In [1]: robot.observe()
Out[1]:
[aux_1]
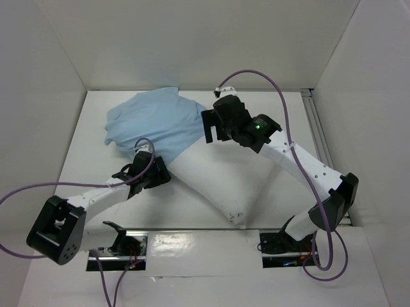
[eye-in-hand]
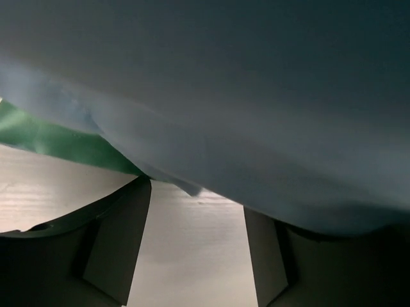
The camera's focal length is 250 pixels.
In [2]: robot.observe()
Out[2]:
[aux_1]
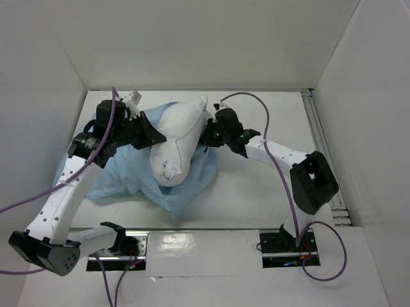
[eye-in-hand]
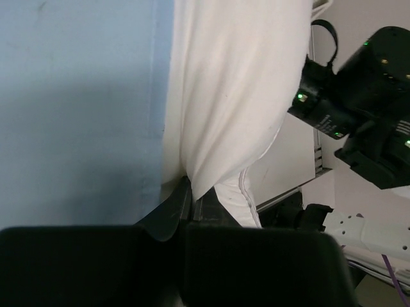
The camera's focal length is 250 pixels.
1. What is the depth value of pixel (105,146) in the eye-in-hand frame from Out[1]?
~139 mm
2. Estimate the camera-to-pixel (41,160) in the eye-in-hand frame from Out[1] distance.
~130 mm
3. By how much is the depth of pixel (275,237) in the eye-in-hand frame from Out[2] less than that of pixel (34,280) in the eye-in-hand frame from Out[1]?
22 mm
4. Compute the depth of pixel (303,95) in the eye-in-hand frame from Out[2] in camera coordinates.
~269 mm
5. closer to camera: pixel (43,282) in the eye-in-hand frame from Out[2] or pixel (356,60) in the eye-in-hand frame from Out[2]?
Pixel (43,282) in the eye-in-hand frame from Out[2]
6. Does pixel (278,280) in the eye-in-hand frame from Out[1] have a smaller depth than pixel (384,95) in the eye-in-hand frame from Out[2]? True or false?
True
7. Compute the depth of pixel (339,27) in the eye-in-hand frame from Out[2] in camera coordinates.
~706 mm
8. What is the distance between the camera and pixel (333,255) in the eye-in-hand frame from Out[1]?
~47 mm
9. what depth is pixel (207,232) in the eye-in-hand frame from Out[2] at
~36 mm
